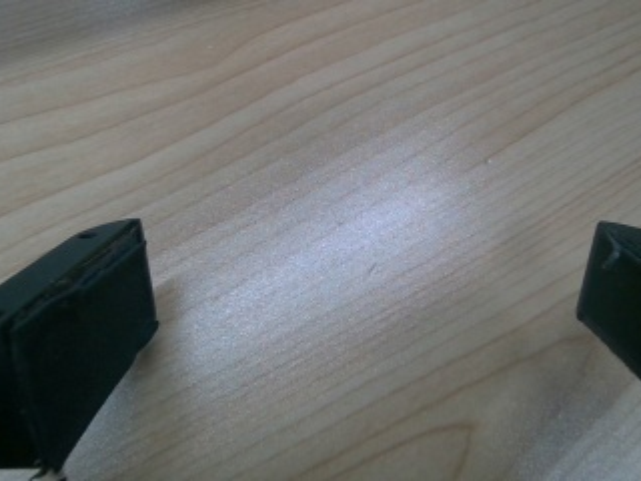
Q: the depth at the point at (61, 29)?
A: approximately 13.8 centimeters
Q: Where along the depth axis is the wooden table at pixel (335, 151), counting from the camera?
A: approximately 12.6 centimeters
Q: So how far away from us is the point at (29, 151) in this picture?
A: approximately 11.9 centimeters
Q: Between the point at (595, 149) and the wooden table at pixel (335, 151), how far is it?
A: approximately 8.3 centimeters
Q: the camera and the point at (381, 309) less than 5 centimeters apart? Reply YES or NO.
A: NO
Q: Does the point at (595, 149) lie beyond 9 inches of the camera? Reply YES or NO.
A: NO
